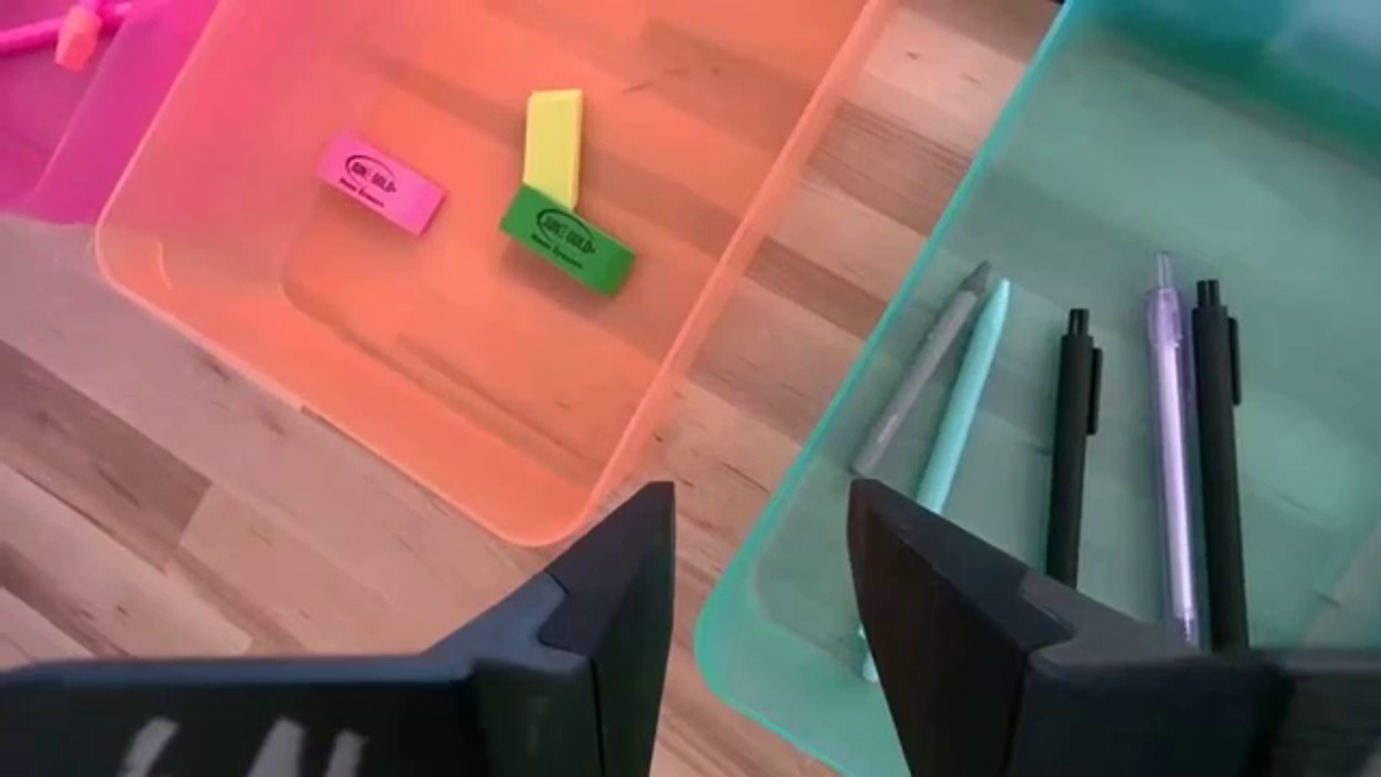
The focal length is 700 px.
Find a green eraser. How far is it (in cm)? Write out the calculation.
Location: (544, 225)
Endpoints: (512, 205), (627, 278)
Size in pixels = sqrt((627 - 512)**2 + (278 - 205)**2) = 136 px
Actual size ~ 4.9 cm
Distance = focal length * actual size / size in pixels = 700 * 4.9 / 136 = 25.2 cm
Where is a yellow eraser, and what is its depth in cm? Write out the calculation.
Location: (553, 106)
Endpoints: (549, 196), (556, 92)
Size in pixels = sqrt((556 - 549)**2 + (196 - 92)**2) = 104 px
Actual size ~ 4.1 cm
Distance = focal length * actual size / size in pixels = 700 * 4.1 / 104 = 27.6 cm
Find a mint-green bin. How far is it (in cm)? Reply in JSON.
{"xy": [1187, 141], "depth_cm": 24.2}
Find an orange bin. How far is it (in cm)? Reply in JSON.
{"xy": [497, 374], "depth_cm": 27.2}
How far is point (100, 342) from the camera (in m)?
0.295
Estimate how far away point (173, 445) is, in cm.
28.8
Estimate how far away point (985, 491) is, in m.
0.247
